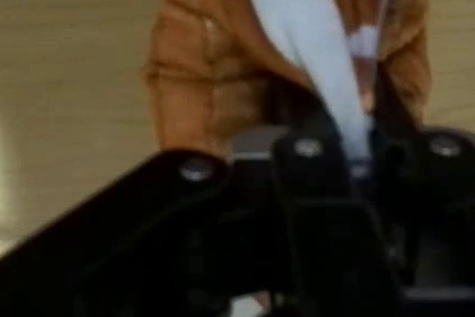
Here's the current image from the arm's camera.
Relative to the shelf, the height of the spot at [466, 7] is 0 mm.
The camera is 245 mm above the shelf.
